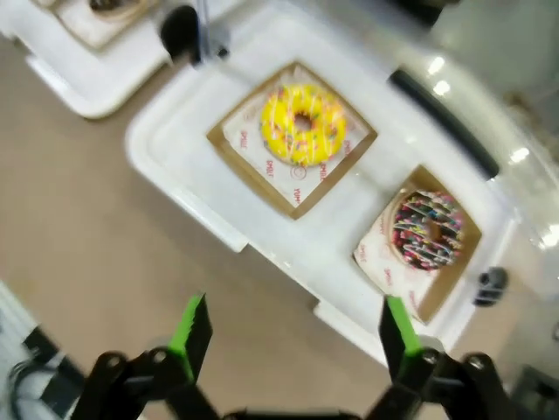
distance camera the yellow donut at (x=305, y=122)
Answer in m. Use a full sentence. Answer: Looking through the camera, the yellow donut at (x=305, y=122) is about 0.331 meters away.
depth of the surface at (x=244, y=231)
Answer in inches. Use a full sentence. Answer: From where the picture was taken, the surface at (x=244, y=231) is about 13.2 inches away.
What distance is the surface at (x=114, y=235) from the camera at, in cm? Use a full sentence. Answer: In camera coordinates, the surface at (x=114, y=235) has a depth of 32.3 centimeters.
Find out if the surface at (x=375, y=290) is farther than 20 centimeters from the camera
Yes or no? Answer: yes
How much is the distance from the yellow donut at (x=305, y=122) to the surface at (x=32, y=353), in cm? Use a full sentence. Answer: The real-world distance between the yellow donut at (x=305, y=122) and the surface at (x=32, y=353) is approximately 58.5 centimeters.
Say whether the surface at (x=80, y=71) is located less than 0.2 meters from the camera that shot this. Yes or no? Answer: no
